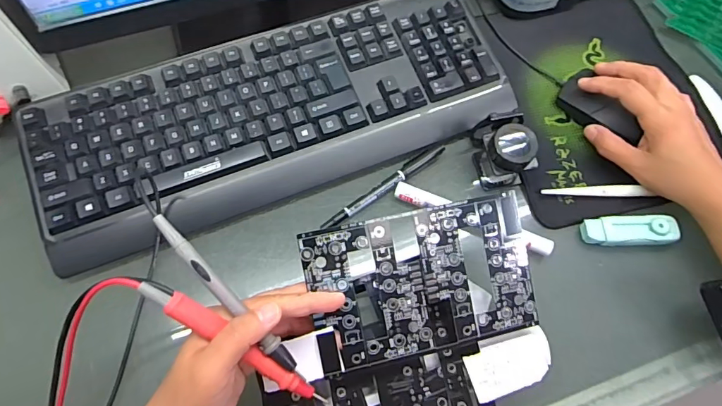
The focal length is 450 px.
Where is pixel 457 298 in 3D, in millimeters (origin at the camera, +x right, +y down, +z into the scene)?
(71, 70, 332)

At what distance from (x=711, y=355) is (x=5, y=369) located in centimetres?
59.9

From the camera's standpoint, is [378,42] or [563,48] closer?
[378,42]

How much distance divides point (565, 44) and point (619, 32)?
61 mm

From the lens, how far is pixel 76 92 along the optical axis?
1.332 ft

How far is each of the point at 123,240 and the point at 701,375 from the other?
0.488 m

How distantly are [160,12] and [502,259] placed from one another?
38.2 cm

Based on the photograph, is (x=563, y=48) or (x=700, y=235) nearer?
(x=700, y=235)

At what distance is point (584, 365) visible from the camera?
37.4 centimetres

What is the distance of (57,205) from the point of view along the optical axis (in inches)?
14.77

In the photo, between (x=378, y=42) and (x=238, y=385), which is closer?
(x=238, y=385)

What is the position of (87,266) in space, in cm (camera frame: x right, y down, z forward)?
(-23.0, 5.3, 38.0)

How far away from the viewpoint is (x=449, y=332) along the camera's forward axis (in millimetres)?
345

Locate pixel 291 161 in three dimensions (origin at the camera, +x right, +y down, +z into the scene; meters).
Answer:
(-0.062, -0.038, 0.407)

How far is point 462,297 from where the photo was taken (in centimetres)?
33.3

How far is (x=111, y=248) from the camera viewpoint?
385mm

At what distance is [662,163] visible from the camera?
0.386 m

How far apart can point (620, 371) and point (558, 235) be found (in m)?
0.120

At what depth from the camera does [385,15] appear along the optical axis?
44.8 cm

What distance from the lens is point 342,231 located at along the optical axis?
0.320m

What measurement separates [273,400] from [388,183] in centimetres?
20.1

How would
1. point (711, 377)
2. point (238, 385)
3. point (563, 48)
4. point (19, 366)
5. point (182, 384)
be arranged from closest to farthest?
point (182, 384) < point (238, 385) < point (711, 377) < point (19, 366) < point (563, 48)

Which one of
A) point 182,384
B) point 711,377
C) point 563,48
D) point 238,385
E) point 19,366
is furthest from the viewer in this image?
point 563,48
